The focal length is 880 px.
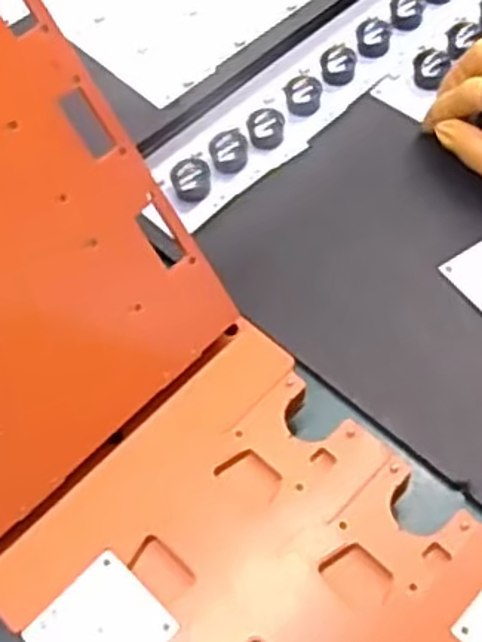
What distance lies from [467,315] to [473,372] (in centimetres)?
3.3

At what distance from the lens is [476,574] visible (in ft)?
1.208

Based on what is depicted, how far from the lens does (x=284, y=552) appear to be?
1.235 ft

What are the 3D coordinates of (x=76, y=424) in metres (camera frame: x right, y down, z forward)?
(-0.071, 0.044, 0.382)

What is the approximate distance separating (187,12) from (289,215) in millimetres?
178

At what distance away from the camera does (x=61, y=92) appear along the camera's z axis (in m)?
0.356

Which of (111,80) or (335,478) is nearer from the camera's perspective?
(335,478)

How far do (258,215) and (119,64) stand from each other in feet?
0.485

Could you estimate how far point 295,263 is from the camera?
0.473 metres

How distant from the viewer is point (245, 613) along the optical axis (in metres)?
0.364

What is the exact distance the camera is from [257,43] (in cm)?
55.5

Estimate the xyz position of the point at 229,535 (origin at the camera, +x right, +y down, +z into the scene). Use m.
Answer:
(-0.005, 0.090, 0.380)

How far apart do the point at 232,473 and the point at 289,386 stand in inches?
1.94

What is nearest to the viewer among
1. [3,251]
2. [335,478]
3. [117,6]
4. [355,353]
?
[3,251]

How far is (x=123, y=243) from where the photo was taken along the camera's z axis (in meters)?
0.381

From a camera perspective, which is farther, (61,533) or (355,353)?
(355,353)

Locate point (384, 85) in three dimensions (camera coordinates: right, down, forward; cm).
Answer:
(8.8, -14.5, 53.9)

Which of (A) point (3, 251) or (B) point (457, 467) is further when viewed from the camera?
(B) point (457, 467)

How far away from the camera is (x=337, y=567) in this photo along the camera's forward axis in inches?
14.70

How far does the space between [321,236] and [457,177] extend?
9.0 centimetres

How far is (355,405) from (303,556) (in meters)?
0.088

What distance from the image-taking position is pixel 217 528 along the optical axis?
1.252 feet

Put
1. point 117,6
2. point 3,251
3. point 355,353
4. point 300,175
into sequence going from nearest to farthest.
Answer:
point 3,251
point 355,353
point 300,175
point 117,6
